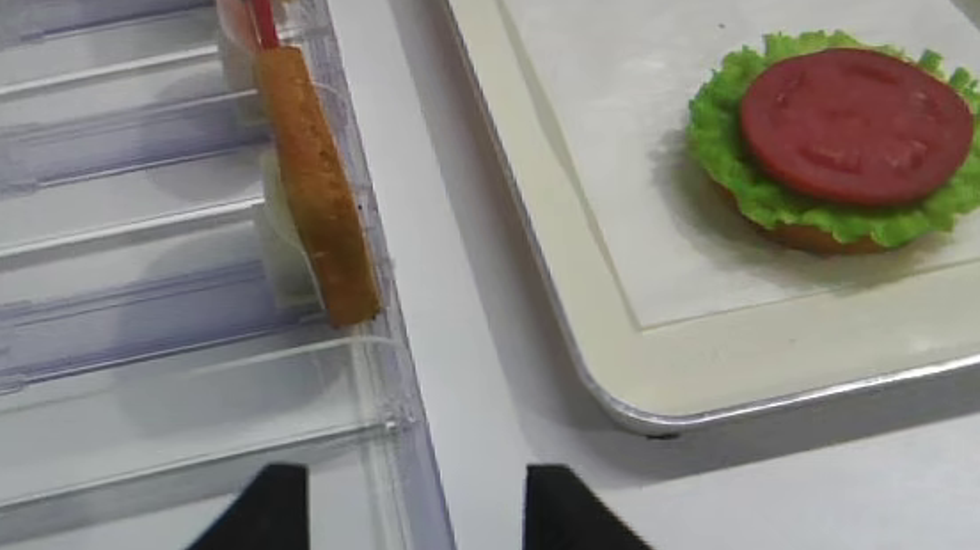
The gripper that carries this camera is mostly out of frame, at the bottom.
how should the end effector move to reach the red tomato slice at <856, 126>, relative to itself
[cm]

17.1 right, 1.8 up and 23.7 forward

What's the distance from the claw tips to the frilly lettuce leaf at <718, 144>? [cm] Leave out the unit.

27.6

